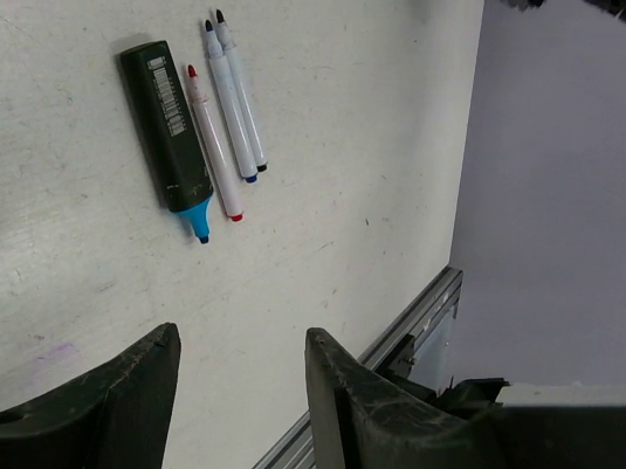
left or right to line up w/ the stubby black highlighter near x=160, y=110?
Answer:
left
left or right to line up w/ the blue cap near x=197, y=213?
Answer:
left
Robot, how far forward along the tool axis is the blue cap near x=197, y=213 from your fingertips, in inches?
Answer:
3.7 in
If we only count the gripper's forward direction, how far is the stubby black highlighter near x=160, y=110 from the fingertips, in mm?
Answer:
104 mm
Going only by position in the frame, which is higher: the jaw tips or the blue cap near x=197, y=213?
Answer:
the blue cap near x=197, y=213
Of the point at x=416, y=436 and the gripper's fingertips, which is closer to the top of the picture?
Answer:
the gripper's fingertips
